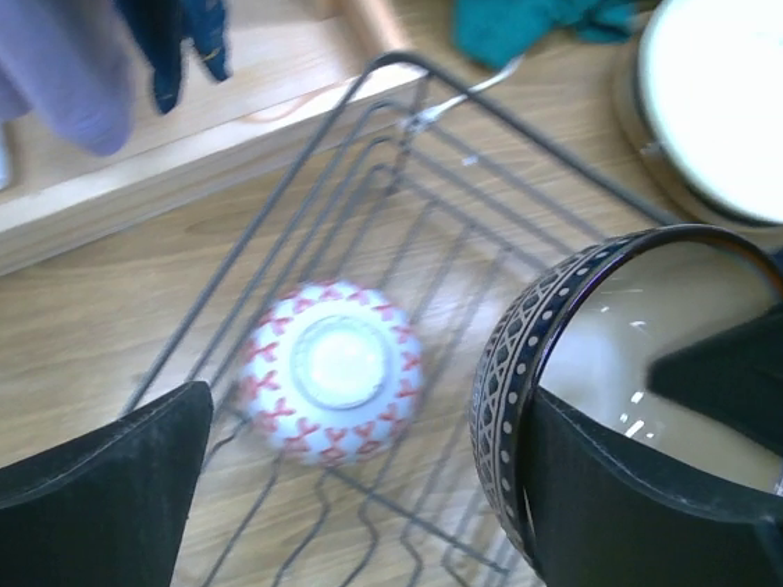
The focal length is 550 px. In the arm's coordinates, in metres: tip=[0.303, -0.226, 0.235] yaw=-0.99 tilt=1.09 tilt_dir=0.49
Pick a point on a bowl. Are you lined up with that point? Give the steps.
Bowl: pixel (330, 377)
Spot straight below the gripper: (326, 420)
Gap right in the image ≈ 0.001 m
Gap up in the image ≈ 0.022 m
Image right, in the arm's axes = (cos(yaw), sin(yaw)) = (cos(-0.99), sin(-0.99)) = (0.549, -0.836)
Image up, in the arm's axes = (-sin(yaw), cos(yaw)) = (0.836, 0.549)
Move = gap right * image right + gap up * image up = 0.001 * (0.549, -0.836) + 0.022 * (0.836, 0.549) = (0.019, 0.011) m
New position = tip + move = (0.303, -0.226) + (0.019, 0.011) = (0.322, -0.215) m
Distance to move = sqrt(0.019^2 + 0.011^2) = 0.022 m
Lined up (within 0.02 m)? 0.022 >= 0.02, so no
